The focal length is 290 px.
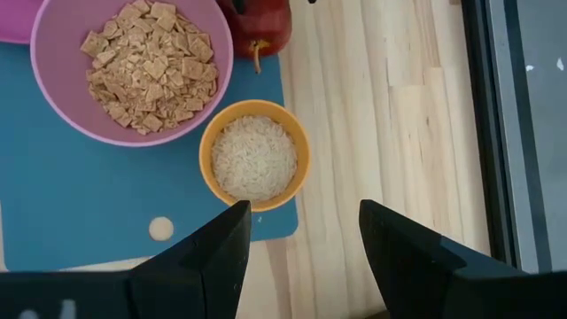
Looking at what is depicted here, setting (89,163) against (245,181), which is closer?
(245,181)

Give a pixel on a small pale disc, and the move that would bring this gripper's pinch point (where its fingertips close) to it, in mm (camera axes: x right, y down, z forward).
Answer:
[159, 228], offset (-133, 48, 179)

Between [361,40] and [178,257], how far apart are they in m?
0.335

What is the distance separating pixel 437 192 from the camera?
338 mm

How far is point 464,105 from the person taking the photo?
35.0 cm

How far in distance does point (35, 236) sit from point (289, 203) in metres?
0.247

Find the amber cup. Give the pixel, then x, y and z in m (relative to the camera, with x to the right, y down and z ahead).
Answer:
(255,155), at (-0.020, -0.005, 0.229)

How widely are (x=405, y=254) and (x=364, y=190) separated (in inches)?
10.12

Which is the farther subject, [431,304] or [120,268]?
[120,268]

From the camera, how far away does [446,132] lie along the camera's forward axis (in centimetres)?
34.4

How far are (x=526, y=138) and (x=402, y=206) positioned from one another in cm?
17.3

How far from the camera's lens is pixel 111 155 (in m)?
0.285

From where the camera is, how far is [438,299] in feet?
0.204

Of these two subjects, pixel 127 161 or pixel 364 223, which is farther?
pixel 127 161

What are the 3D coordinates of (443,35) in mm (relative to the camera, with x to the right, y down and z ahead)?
(199, -156, 350)

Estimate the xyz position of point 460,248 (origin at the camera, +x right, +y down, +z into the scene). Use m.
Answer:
(0.043, 0.021, 0.068)

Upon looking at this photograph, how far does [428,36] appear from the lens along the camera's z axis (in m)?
0.346

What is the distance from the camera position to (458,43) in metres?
0.353

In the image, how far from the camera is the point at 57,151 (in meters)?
0.278
